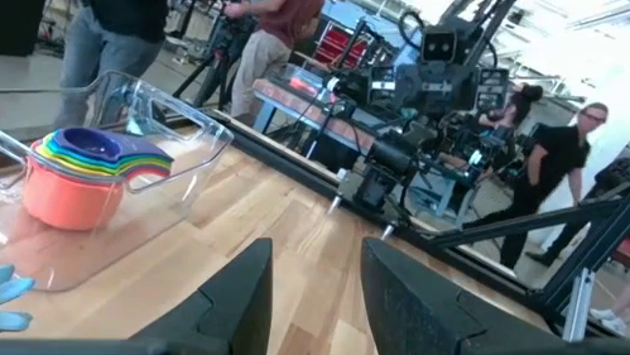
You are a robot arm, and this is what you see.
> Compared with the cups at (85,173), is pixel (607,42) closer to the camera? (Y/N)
N.
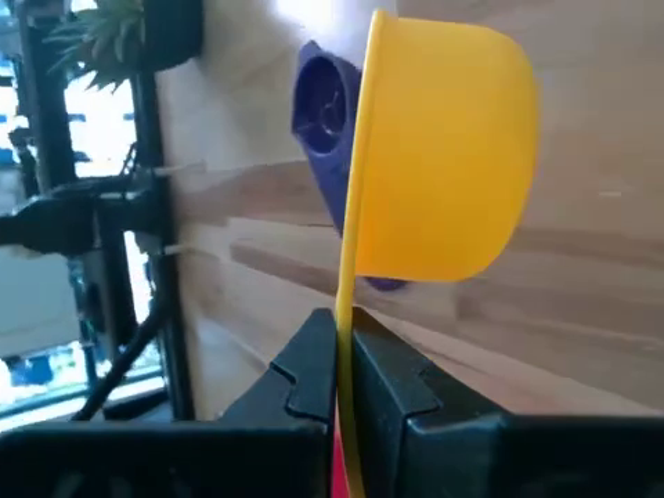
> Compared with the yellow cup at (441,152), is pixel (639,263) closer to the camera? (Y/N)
N.
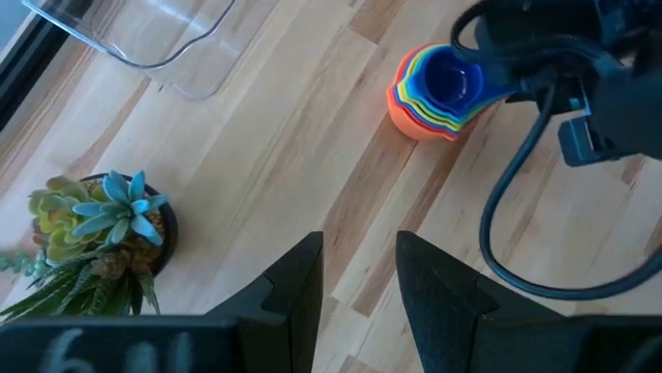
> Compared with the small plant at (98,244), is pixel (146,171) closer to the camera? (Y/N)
N.
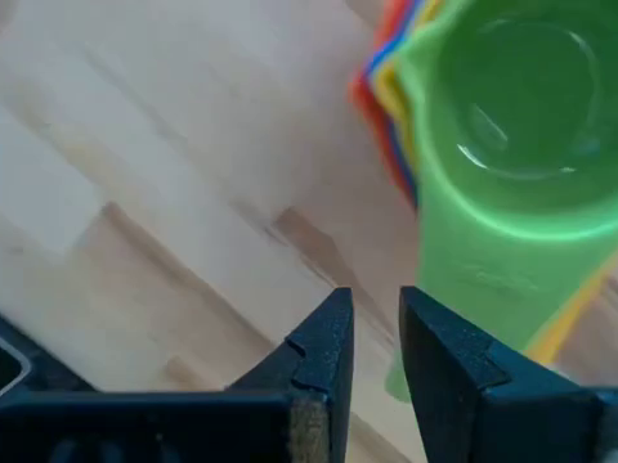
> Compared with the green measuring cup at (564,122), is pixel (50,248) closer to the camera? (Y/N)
N.
